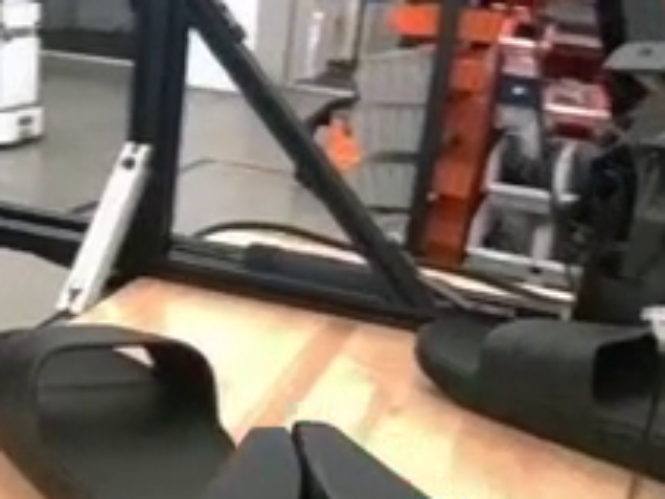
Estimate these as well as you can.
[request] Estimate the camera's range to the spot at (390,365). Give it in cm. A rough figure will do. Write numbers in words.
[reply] Sixty-nine centimetres.
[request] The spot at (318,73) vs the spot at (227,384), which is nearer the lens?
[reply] The spot at (227,384).
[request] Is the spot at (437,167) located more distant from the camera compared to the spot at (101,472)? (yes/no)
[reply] Yes.
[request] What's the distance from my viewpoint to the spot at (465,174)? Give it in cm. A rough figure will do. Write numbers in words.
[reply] Two hundred forty-five centimetres.
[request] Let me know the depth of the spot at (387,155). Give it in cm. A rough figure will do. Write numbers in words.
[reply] Two hundred sixty-six centimetres.
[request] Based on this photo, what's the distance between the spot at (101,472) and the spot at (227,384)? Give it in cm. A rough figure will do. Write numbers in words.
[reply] Eighteen centimetres.
